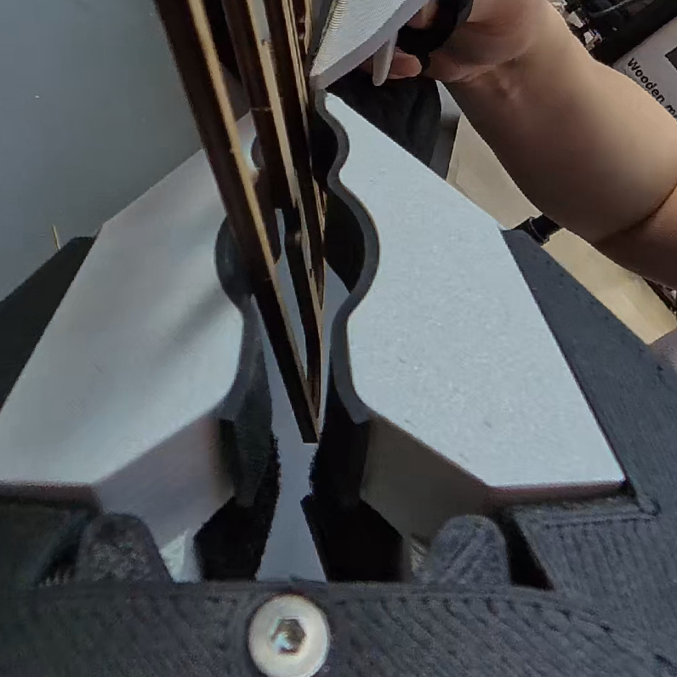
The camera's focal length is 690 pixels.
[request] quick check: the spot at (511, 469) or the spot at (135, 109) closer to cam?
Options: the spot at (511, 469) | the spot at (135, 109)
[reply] the spot at (511, 469)
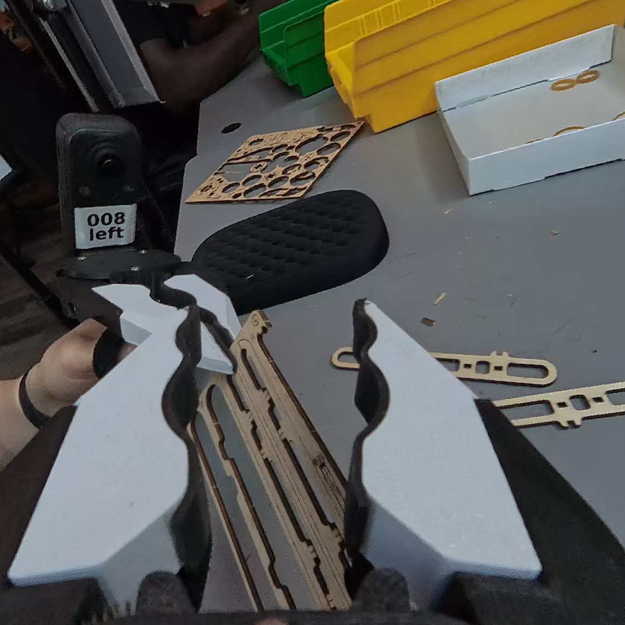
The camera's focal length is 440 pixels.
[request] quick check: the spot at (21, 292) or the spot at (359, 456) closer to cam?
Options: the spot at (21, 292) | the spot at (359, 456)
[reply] the spot at (359, 456)
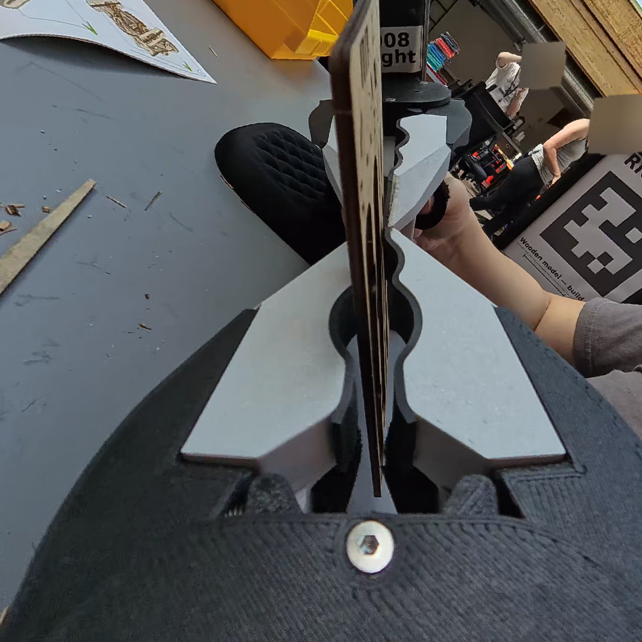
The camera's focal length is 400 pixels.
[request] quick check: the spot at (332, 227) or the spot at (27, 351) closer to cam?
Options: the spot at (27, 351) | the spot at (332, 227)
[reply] the spot at (27, 351)
